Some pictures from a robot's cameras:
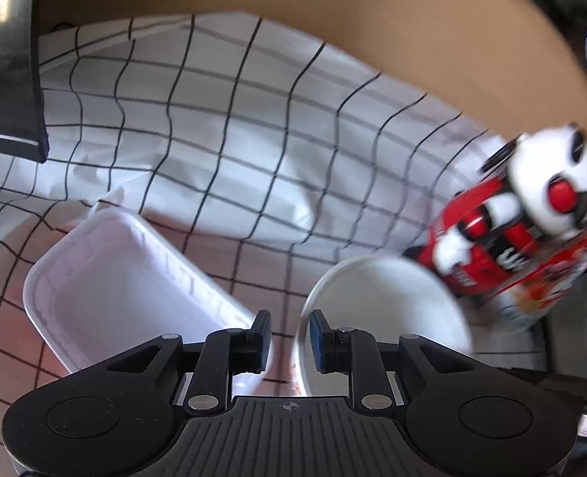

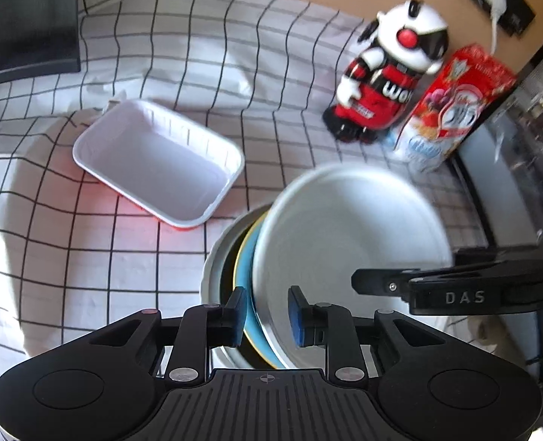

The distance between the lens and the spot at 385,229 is 182 millimeters.
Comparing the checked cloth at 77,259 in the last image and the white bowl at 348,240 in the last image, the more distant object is the checked cloth.
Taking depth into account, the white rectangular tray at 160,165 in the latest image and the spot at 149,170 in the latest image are 15 millimeters apart.
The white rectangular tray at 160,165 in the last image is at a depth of 298 millimeters.
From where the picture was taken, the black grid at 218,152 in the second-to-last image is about 224 millimeters away.
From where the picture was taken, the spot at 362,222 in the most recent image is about 183 millimeters away.
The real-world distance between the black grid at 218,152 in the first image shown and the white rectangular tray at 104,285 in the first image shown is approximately 142 millimeters.
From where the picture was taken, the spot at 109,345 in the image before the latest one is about 178 millimeters away.
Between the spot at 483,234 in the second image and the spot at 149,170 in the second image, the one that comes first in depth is the spot at 149,170 in the second image.
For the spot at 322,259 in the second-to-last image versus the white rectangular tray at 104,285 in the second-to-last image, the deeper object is the spot at 322,259 in the second-to-last image.
